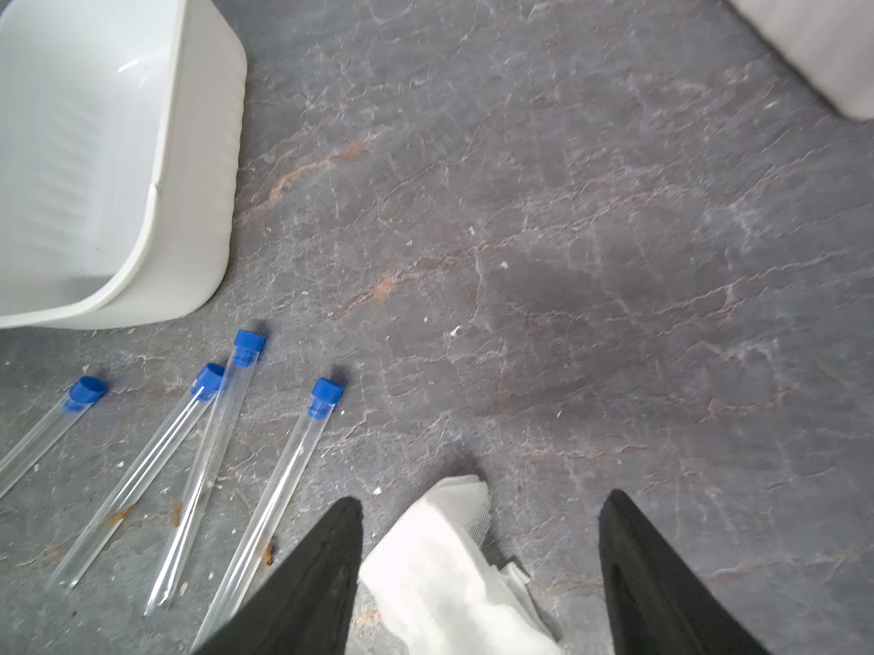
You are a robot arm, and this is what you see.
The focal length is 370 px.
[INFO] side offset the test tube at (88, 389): Left: 26.4 cm
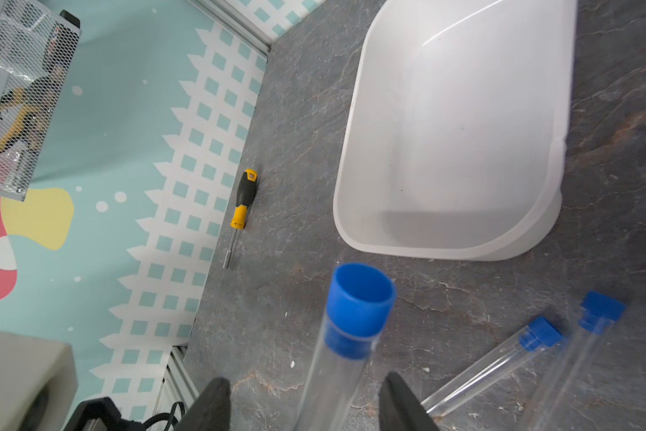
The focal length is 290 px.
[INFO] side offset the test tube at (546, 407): Right: 15.1 cm
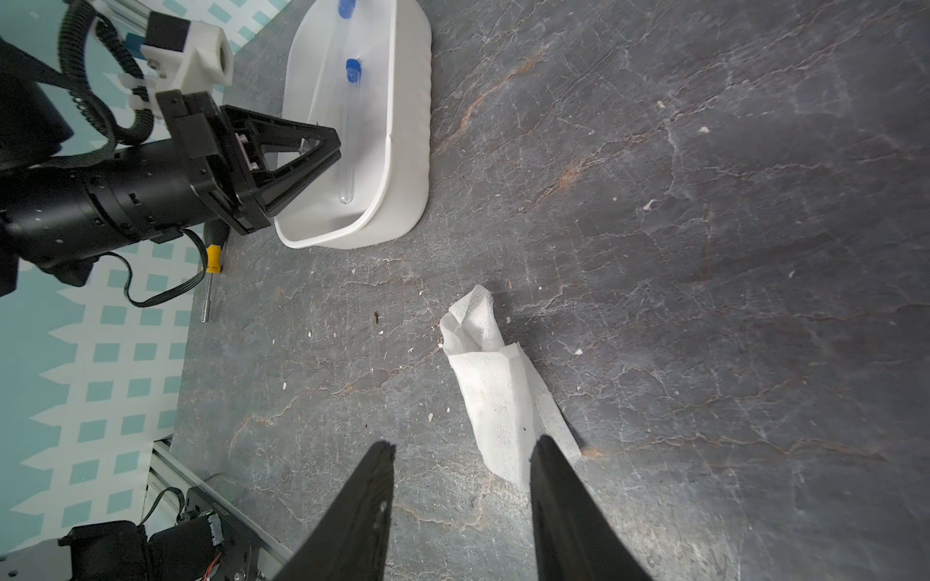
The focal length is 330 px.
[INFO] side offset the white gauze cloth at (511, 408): Right: 3.1 cm
